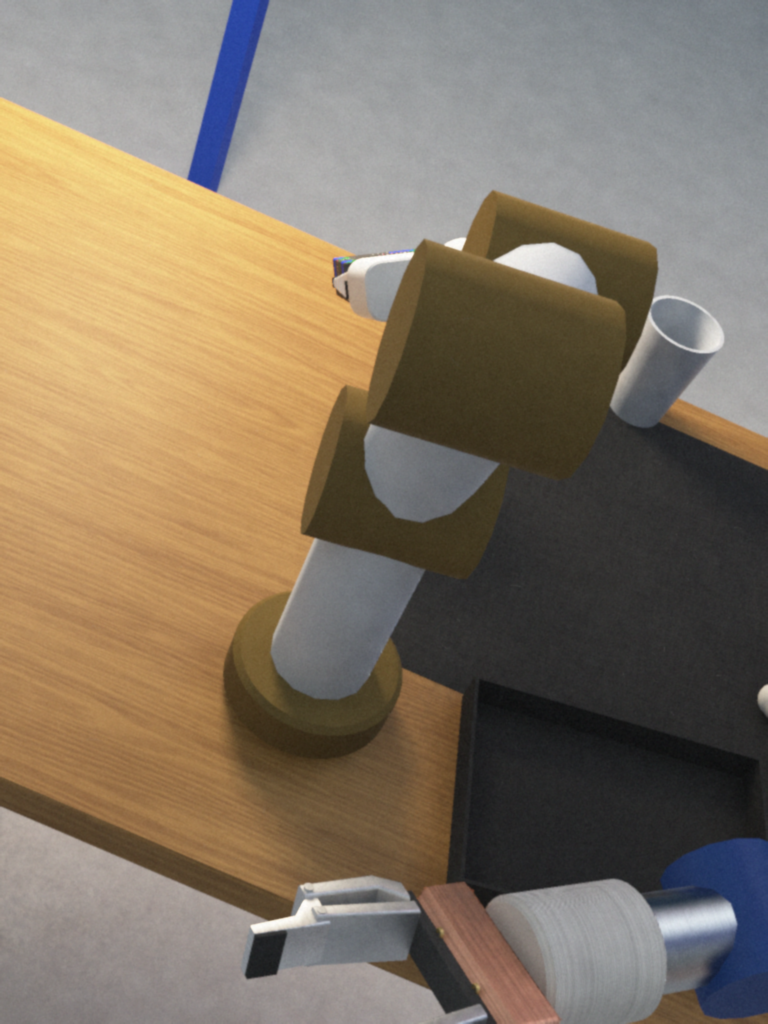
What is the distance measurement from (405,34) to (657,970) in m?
2.746

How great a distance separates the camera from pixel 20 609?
870mm

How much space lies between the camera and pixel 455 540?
729 mm

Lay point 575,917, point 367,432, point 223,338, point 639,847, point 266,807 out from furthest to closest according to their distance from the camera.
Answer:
point 223,338 > point 639,847 > point 266,807 > point 367,432 > point 575,917

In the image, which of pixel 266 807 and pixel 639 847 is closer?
pixel 266 807

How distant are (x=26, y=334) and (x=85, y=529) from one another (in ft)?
0.622

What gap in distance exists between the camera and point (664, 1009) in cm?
82.6

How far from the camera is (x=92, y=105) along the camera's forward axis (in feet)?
8.245

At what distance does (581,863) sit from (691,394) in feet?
5.710

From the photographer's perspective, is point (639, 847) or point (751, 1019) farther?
point (639, 847)

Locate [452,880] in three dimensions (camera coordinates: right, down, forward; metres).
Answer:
(0.041, 0.219, 0.824)

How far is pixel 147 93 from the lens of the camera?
2594mm

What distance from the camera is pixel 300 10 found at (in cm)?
298.3

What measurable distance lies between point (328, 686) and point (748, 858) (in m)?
0.277

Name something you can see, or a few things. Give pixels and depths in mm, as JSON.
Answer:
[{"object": "tray", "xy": [586, 795], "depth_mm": 908}]

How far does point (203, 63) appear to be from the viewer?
272.3 cm

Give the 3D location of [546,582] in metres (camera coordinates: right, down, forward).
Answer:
(0.121, 0.052, 1.031)

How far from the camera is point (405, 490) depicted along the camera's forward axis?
0.693 meters
